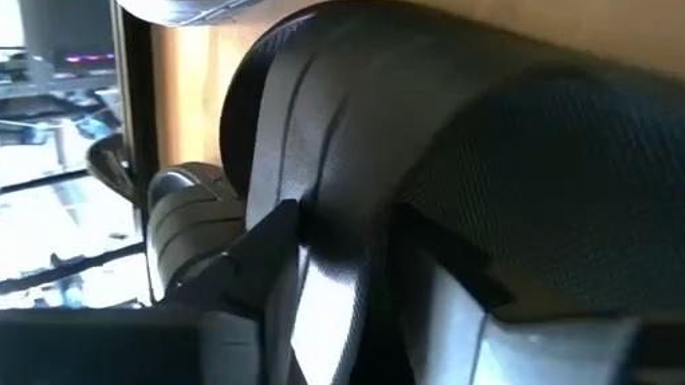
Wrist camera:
Operator: Left or right of the claw is the black slide at [441, 197]? Reply in plain English.
Robot: My answer: right.
